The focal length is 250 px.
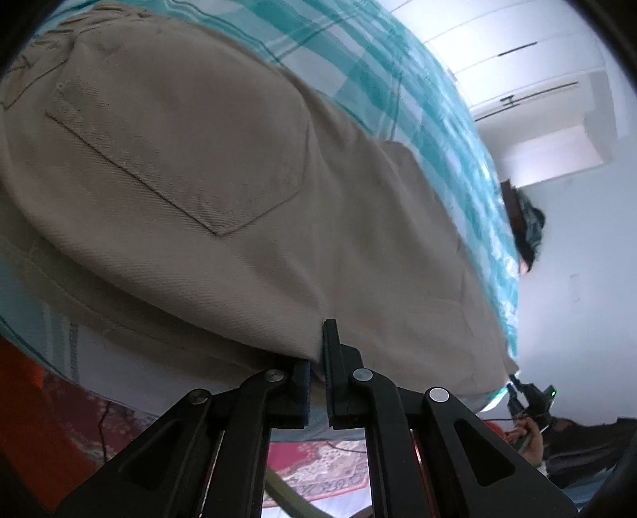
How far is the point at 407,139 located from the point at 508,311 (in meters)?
0.680

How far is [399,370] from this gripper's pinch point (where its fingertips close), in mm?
83

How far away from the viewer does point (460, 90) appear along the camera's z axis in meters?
1.540

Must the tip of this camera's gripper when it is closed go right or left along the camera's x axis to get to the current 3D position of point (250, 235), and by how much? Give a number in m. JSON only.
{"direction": "left", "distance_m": 0.029}

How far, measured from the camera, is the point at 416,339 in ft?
0.623

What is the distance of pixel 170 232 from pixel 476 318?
376mm

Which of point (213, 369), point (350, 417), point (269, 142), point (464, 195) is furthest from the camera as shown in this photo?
point (464, 195)

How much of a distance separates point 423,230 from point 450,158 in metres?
0.349

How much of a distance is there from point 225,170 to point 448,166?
0.468 metres

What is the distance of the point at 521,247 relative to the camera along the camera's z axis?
1.500m

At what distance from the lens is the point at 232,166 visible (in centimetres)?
10.6

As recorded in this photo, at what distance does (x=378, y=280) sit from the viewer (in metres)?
0.180

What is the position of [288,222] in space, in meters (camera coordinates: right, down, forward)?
(-0.014, -0.022, 0.130)

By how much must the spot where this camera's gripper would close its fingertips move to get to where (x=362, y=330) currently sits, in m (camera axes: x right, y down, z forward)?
(0.031, 0.008, 0.021)

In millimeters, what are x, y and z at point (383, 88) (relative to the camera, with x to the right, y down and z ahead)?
(112, -285, 315)

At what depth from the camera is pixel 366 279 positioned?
17.2 centimetres

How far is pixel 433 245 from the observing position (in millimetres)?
239

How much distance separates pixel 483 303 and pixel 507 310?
1.497ft

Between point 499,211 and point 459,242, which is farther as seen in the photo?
point 499,211

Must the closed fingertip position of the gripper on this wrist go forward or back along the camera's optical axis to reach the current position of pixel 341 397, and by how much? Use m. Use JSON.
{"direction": "back", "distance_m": 0.059}

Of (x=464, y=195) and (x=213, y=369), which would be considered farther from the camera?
(x=464, y=195)

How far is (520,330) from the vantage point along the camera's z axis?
1449mm

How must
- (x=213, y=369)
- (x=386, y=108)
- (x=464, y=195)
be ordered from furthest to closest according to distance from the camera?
(x=464, y=195) → (x=386, y=108) → (x=213, y=369)

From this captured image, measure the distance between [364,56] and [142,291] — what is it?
46.7 cm

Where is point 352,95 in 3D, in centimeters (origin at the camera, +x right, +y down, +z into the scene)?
(4.8, -21.3, 25.6)

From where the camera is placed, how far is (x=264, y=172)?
12.1 cm

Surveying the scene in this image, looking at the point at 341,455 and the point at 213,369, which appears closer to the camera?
the point at 213,369
